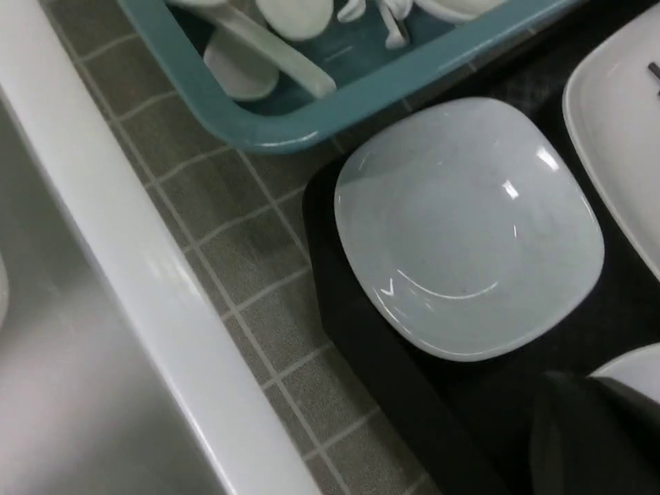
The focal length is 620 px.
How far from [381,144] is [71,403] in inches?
7.45

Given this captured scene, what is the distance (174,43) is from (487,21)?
0.132m

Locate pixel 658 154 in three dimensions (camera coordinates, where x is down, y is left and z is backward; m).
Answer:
(-0.054, -0.190, -0.355)

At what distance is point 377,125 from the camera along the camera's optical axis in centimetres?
34.0

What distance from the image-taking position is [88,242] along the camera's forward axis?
162mm

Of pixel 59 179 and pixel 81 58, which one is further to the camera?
pixel 81 58

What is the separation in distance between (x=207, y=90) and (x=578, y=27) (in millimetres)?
243

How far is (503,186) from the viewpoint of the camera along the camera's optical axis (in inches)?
13.12

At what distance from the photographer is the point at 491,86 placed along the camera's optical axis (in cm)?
35.2

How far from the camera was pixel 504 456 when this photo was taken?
0.304 metres

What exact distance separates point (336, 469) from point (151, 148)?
0.181 m

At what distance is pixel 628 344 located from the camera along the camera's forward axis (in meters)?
0.325

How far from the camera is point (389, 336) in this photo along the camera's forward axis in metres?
0.287

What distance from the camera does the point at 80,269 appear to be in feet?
0.970

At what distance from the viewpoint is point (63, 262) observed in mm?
296

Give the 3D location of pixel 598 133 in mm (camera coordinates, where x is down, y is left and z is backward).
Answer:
(-65, -153, -351)

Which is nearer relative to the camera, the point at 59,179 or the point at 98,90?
the point at 59,179

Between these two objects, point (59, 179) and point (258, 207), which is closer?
point (59, 179)

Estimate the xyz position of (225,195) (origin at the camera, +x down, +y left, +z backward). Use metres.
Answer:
(-0.026, 0.052, -0.315)

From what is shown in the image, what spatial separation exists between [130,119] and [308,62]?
9.5 cm

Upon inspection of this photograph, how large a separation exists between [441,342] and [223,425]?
0.151 meters
